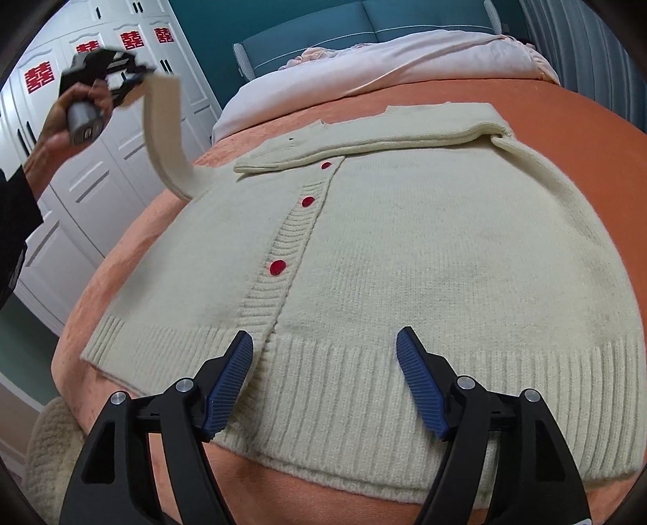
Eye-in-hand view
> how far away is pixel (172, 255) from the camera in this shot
About 26.4 centimetres.
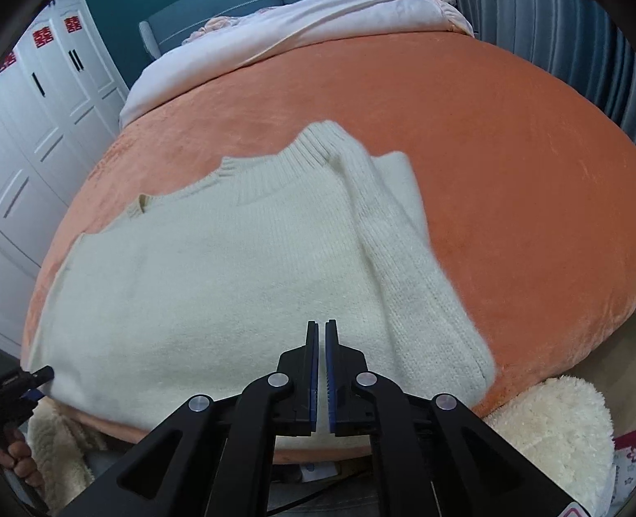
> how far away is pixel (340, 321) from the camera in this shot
About 12.1 centimetres.
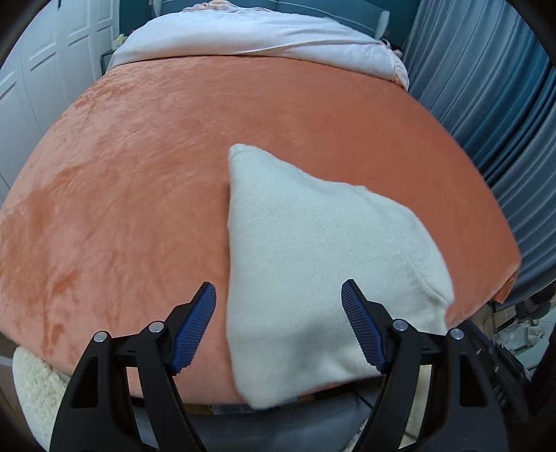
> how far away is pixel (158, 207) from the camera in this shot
About 26.4 centimetres.
